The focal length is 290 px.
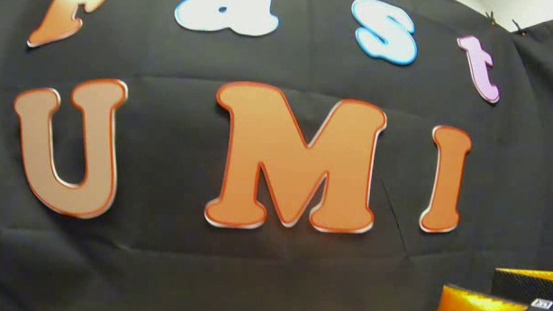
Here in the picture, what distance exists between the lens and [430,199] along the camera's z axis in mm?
650

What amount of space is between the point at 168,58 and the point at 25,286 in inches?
29.44

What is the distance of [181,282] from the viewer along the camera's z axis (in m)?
0.546

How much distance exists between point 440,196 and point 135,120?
29.24 inches

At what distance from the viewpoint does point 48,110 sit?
18.81 inches

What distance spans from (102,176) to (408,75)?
2.494ft

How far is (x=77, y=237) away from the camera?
0.504 m

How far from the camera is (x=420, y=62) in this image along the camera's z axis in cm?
67.8

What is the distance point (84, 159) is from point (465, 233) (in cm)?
98.0

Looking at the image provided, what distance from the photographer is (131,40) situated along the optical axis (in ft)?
1.734

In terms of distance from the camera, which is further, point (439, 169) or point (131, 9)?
point (439, 169)

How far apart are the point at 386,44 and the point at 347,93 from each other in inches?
8.71

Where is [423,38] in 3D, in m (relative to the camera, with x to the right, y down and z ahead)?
(0.436, -0.405, 0.697)

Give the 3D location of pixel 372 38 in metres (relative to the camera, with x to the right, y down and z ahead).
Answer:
(0.250, -0.345, 0.651)

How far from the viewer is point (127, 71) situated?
52.2cm

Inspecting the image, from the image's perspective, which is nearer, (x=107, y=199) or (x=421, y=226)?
(x=107, y=199)

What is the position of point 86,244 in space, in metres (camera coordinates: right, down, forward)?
(-0.422, 0.211, 0.508)

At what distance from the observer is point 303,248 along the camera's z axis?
0.593 meters

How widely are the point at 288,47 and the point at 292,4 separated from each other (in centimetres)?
14.8

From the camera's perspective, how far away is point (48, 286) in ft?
1.576
